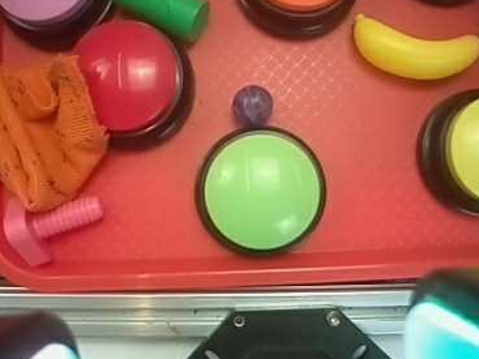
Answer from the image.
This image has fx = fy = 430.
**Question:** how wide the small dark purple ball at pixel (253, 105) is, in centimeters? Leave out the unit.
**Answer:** 2.6

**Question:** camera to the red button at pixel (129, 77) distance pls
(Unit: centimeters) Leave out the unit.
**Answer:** 26.4

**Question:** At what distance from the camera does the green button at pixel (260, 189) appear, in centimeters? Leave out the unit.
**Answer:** 26.6

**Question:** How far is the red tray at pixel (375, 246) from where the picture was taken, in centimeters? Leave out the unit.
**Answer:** 29.6

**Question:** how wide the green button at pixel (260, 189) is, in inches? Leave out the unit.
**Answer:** 3.2

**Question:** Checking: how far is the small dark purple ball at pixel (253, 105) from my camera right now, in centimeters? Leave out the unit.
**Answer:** 27.5

